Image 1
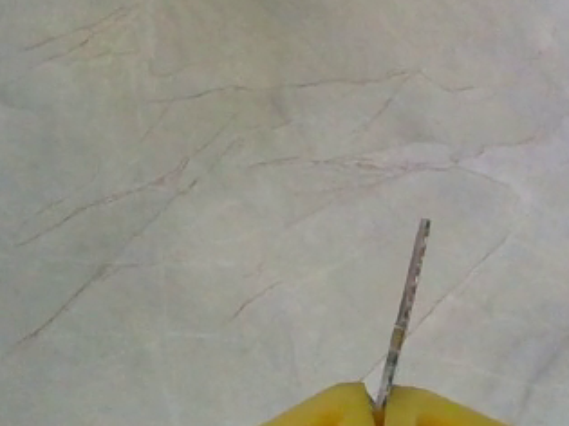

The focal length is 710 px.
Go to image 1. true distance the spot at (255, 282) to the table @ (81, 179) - 53 millimeters
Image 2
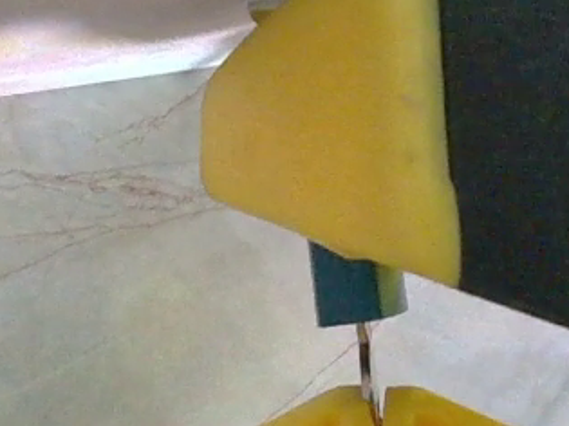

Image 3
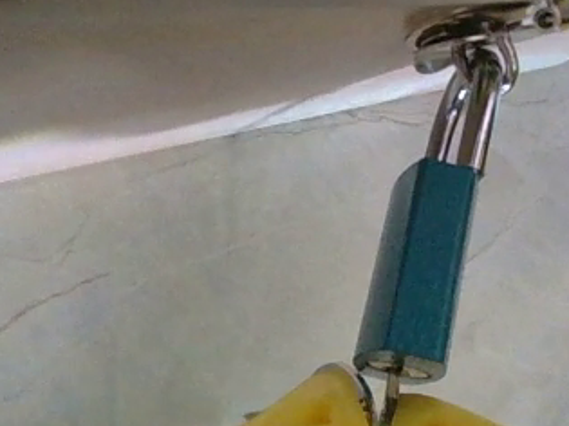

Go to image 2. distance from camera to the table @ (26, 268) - 120 millimeters
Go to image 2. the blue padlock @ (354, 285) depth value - 87 millimeters
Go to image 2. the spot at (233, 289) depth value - 143 millimeters
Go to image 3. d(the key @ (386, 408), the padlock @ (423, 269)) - 17 millimeters
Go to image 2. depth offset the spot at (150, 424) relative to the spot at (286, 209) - 53 millimeters
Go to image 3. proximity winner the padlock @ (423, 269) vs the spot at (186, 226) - the padlock @ (423, 269)
